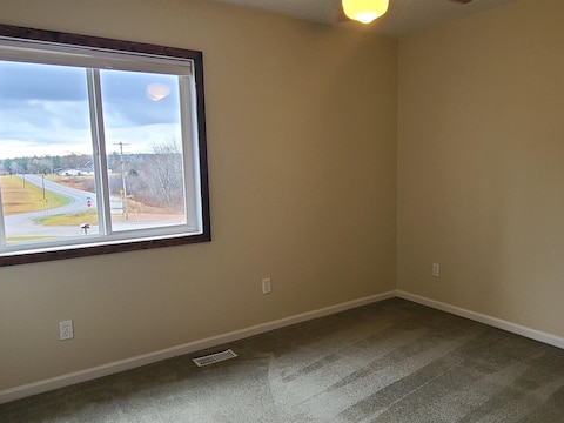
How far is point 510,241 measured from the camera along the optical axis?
3.16m

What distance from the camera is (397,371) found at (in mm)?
2687

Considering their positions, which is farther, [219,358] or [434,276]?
[434,276]

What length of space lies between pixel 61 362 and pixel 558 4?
387 centimetres

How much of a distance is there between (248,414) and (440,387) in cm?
111

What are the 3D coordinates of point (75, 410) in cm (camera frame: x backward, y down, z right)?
(-247, 108, -111)

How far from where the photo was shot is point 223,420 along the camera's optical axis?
2.29m

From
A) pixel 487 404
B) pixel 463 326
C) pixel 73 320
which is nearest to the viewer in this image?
pixel 487 404

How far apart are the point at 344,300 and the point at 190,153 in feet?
6.10

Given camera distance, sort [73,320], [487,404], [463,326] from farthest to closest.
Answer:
[463,326], [73,320], [487,404]

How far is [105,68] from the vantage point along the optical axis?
108 inches

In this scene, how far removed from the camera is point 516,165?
10.1ft

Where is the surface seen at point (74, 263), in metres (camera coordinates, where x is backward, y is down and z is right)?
(-2.73, 0.31, -1.23)

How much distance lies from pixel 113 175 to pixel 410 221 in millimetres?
2537

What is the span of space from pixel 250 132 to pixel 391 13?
54.2 inches

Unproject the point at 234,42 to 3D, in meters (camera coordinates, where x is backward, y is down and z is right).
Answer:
(-3.10, -1.19, -0.33)

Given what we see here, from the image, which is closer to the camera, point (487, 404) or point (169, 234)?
point (487, 404)

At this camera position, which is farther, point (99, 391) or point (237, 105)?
point (237, 105)

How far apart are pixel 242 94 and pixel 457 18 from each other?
179cm

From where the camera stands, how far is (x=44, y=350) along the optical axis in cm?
269

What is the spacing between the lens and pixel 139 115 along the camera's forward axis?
9.64ft

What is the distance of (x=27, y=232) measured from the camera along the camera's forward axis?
8.79 feet

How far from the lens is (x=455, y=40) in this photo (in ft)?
11.1
